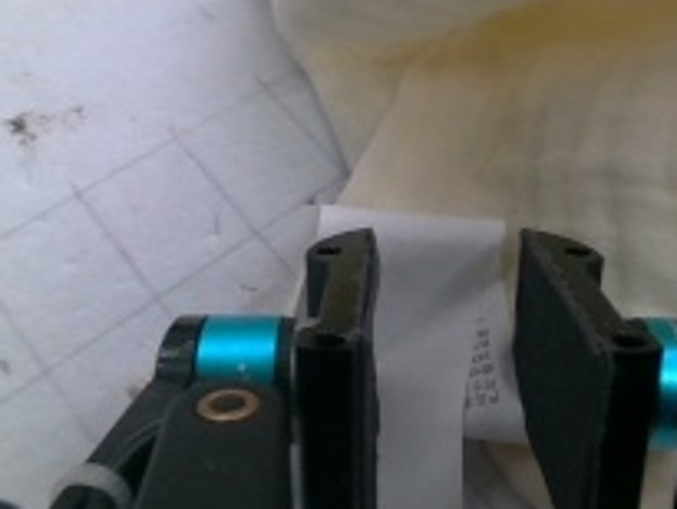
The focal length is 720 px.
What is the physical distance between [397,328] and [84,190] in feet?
0.20

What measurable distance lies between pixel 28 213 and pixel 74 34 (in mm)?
39

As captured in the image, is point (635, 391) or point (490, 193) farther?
point (490, 193)

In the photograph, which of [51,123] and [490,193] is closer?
[490,193]

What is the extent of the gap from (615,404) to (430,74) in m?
0.06

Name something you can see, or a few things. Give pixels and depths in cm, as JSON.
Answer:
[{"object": "white label", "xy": [427, 342], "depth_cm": 9.5}]

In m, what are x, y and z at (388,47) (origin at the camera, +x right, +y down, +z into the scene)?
(0.008, -0.034, 0.120)

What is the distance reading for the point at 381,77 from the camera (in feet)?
0.41

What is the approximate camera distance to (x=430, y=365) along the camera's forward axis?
9.4cm

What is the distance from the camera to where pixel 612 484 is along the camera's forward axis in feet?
0.23

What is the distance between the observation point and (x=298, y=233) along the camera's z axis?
0.12m

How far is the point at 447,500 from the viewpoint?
9.9 cm

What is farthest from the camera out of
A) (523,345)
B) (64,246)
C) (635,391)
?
(64,246)

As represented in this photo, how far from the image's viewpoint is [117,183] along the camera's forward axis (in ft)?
0.41

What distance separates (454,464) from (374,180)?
0.138ft

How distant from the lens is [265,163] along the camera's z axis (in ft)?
0.43

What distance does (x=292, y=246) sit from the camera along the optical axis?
0.404 feet

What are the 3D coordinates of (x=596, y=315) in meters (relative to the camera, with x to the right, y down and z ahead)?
(0.028, 0.007, 0.076)
